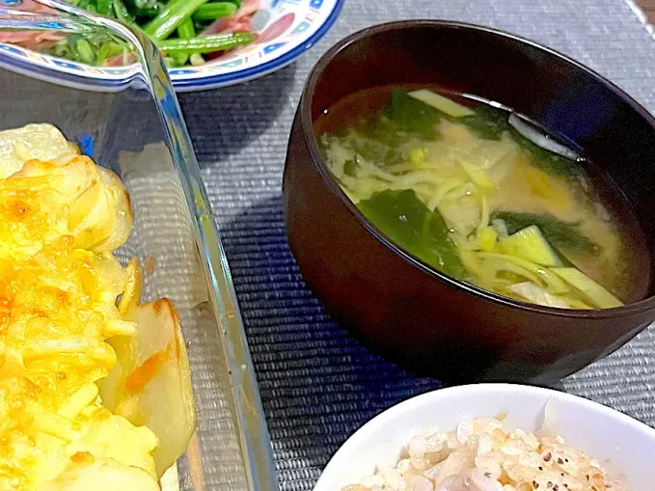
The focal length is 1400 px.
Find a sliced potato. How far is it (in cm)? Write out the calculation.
Pixel: (154, 380)
Endpoints: (144, 305), (161, 476)
Size in pixels = √((161 − 144)² + (476 − 305)²) = 172 px
Physical size ≈ 4.3 cm
Depth = focal length × physical size / size in pixels = 1400 × 4.3 / 172 = 35.0 cm
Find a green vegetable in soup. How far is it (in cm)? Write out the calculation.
Pixel: (480, 199)
Endpoints: (335, 112), (631, 280)
Size in pixels = √((631 − 335)² + (280 − 112)²) = 340 px
Physical size ≈ 10.6 cm
Depth = focal length × physical size / size in pixels = 1400 × 10.6 / 340 = 43.6 cm
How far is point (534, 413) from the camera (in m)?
0.382
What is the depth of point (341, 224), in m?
0.386
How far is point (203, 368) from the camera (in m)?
0.348
